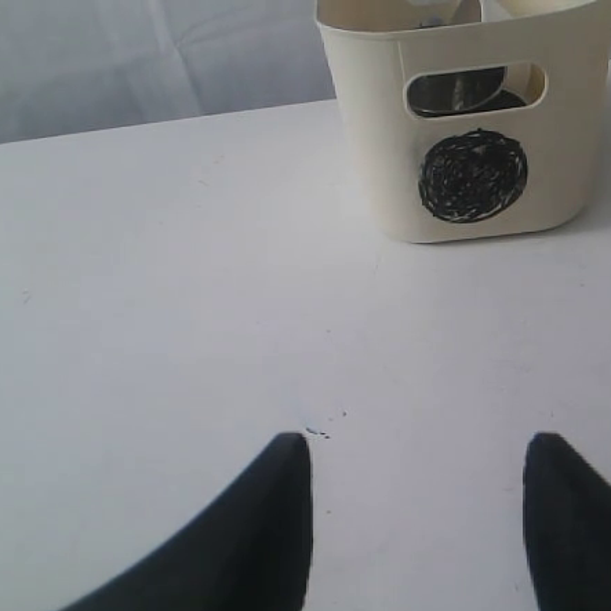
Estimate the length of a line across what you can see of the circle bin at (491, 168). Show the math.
Real span ≈ 14.4 cm
Edges: (344, 121), (600, 121)
Span in pixels = 600 − 344 = 256 px
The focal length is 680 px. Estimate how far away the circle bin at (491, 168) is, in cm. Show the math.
Depth = focal length × real span / span in pixels = 680 × 14.4 / 256 = 38.2 cm
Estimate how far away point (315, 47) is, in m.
0.665
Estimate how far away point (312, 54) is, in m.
0.669
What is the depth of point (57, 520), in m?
0.295
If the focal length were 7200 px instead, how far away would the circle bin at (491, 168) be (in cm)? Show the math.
Depth = focal length × real span / span in pixels = 7200 × 14.4 / 256 = 405.0 cm
